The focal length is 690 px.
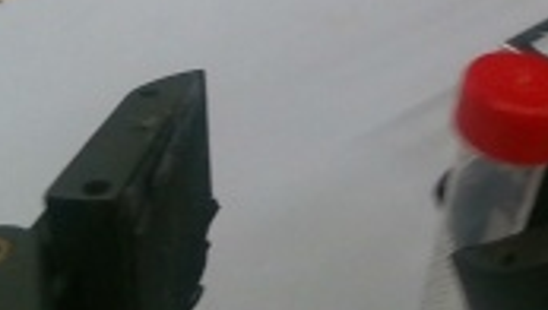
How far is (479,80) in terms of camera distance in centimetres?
11.7

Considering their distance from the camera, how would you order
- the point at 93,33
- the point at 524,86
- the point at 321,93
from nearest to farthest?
the point at 524,86 → the point at 321,93 → the point at 93,33

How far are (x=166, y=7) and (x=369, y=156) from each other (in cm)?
16.8

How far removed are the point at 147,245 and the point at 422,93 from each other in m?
0.306

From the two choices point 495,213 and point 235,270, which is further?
point 235,270

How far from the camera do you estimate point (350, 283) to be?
0.275 metres

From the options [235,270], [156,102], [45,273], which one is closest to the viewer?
[45,273]

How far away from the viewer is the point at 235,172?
31.8cm

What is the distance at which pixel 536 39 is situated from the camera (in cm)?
28.0

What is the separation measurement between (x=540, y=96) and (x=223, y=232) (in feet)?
0.639

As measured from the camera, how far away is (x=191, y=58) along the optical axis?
0.381 metres

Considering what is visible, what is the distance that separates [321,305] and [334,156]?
0.084 metres

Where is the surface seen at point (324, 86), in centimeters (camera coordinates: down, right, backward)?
(-3.7, 2.8, -36.8)

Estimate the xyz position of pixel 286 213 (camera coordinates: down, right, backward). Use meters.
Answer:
(0.025, 0.006, -0.301)

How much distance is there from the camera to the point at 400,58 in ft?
1.282

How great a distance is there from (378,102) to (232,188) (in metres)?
0.098

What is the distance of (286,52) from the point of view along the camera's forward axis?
39.1 cm

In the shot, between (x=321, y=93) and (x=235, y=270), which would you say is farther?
(x=321, y=93)

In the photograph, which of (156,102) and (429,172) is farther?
(429,172)

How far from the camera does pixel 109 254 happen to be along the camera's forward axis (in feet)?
0.251

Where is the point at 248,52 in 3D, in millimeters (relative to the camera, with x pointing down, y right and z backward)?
(-59, -14, -389)

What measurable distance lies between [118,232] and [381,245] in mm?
225

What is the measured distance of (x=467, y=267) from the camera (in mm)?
133
